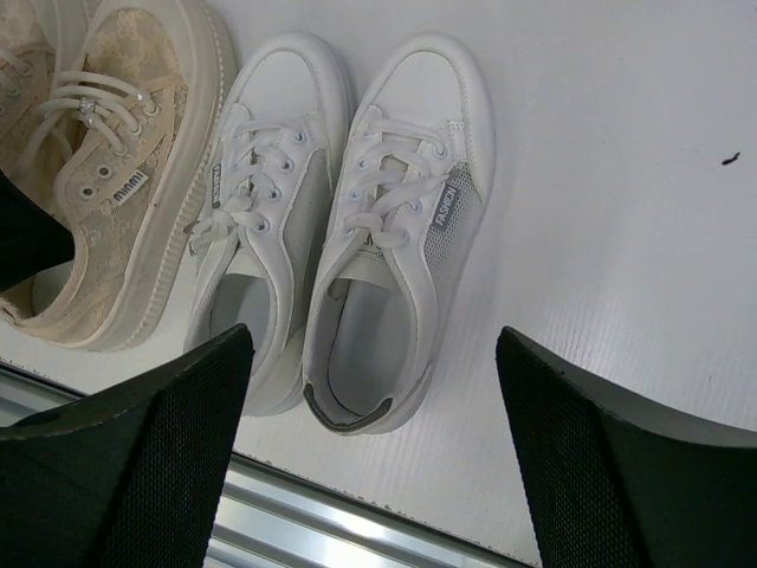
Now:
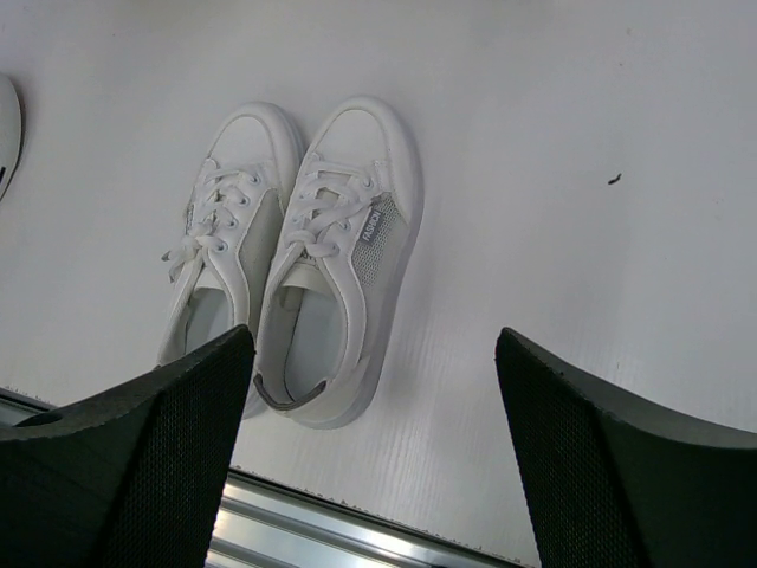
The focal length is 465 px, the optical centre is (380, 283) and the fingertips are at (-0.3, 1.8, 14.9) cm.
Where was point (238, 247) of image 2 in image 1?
[282, 226]
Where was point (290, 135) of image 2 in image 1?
[339, 78]
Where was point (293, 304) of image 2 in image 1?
[341, 291]
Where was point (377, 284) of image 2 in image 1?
[447, 277]
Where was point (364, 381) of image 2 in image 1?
[423, 387]
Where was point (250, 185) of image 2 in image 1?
[294, 144]
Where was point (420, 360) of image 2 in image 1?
[477, 359]
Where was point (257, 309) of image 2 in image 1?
[301, 302]
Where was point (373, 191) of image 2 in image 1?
[446, 160]
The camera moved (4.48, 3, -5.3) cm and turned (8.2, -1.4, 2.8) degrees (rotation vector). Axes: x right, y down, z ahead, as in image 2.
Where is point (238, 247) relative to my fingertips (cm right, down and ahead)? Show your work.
Same point in image 1: (282, 226)
Lens distortion: small
Corrected for the turn = (282, 226) rotated by (-8.2, 1.4, -2.8) degrees = (293, 297)
Parallax in x = 293 - 238 = 55 px
Pixels from centre = 293 - 380 = -87 px
Depth = (focal length · move right - pixels from centre · move ahead) / parallax = (465 · 4.48 - (-87) · (-5.3)) / 55 = (2083.2 - 461.1) / 55 = 1622.1 / 55 = 29.5 cm
Right of the camera = (x - centre x) · depth / focal length = (238 - 380) · 29.5 / 465 = -9.0 cm
Down from the camera = (y - centre y) · depth / focal length = (247 - 283) · 29.5 / 465 = -2.3 cm
From the fingertips = (right, down, depth) - fingertips = (-9.0, -2.3, 29.5) - (-0.3, 1.8, 14.9) = (-8.7, -4.1, 14.6) cm
Would the fingertips close on that exact spot? no
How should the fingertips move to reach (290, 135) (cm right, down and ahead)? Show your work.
Same point in image 1: (339, 78)
Lens distortion: small
Corrected for the turn = (339, 78) rotated by (-8.2, 1.4, -2.8) degrees = (344, 155)
Parallax in x = 344 - 290 = 54 px
Pixels from centre = 344 - 380 = -36 px
Depth = (focal length · move right - pixels from centre · move ahead) / parallax = (465 · 4.48 - (-36) · (-5.3)) / 54 = (2083.2 - 190.8) / 54 = 1892.4 / 54 = 35.0 cm
Right of the camera = (x - centre x) · depth / focal length = (290 - 380) · 35.0 / 465 = -6.8 cm
Down from the camera = (y - centre y) · depth / focal length = (135 - 283) · 35.0 / 465 = -11.1 cm
From the fingertips = (right, down, depth) - fingertips = (-6.8, -11.1, 35.0) - (-0.3, 1.8, 14.9) = (-6.5, -12.9, 20.1) cm
Would the fingertips close on that exact spot? no
